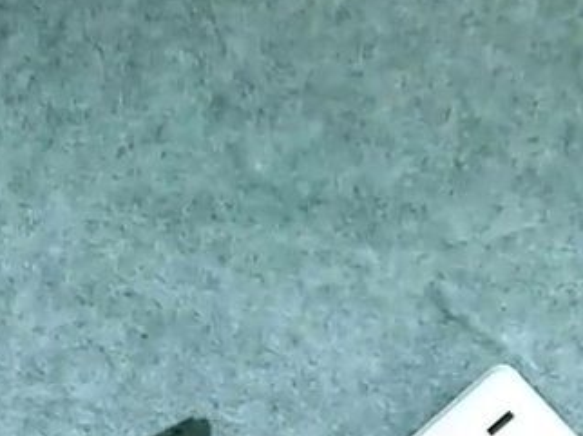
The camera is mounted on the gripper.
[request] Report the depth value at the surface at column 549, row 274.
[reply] 18.9 centimeters
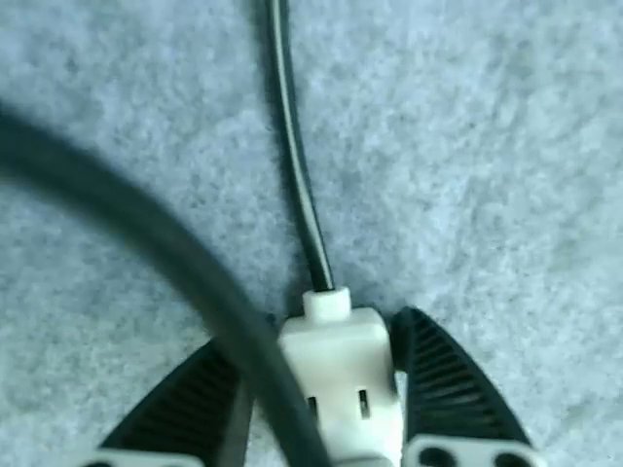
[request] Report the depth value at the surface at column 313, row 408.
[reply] 10.1 centimeters
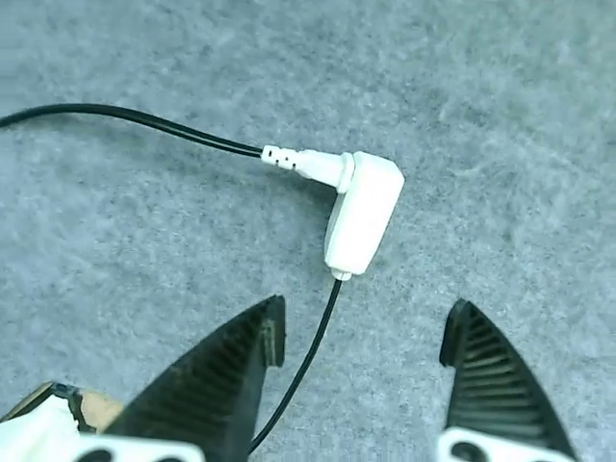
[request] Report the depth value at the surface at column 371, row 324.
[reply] 22.4 centimeters
